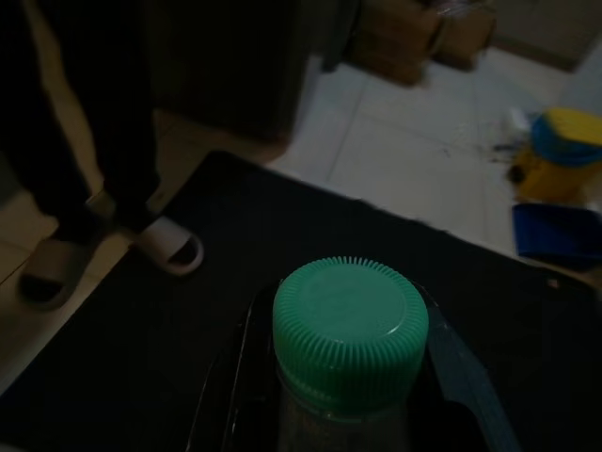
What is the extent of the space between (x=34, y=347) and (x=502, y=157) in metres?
1.655

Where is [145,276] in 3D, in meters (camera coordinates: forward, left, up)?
(0.897, 0.363, -0.129)

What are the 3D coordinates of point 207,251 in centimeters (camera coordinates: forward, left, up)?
(96.5, 23.4, -7.7)

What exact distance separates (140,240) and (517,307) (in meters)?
0.989

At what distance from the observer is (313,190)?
1.190 m

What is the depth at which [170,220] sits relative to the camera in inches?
39.80

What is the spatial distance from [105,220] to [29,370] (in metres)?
0.377

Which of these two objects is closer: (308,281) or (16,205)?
(308,281)

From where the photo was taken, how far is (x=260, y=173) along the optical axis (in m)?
1.197

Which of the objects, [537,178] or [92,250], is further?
[537,178]

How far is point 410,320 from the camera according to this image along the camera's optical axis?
68 millimetres

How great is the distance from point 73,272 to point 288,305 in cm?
93.5

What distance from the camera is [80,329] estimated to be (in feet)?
2.621

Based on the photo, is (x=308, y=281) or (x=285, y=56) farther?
(x=285, y=56)

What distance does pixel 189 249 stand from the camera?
3.022 feet

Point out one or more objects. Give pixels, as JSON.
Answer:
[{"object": "bottle", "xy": [340, 429]}]

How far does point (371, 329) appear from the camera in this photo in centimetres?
6.4

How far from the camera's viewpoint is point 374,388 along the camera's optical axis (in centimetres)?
6.5
